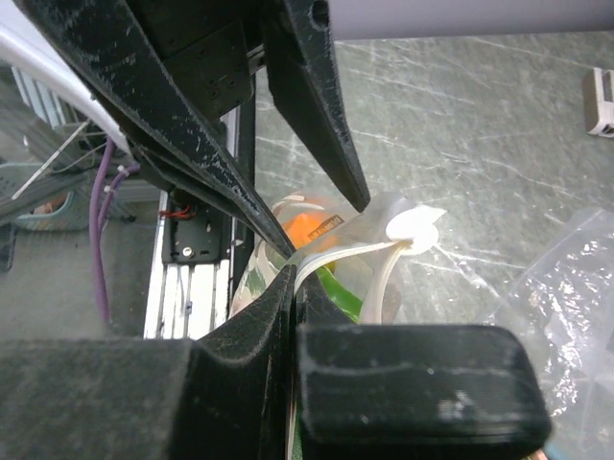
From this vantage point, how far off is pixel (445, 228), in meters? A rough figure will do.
0.46m

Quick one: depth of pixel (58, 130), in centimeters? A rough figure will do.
100cm

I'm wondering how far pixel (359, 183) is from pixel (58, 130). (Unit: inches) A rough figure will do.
44in

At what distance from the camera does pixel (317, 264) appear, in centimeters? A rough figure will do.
13cm

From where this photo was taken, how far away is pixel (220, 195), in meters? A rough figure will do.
0.15m

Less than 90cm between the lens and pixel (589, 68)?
yes

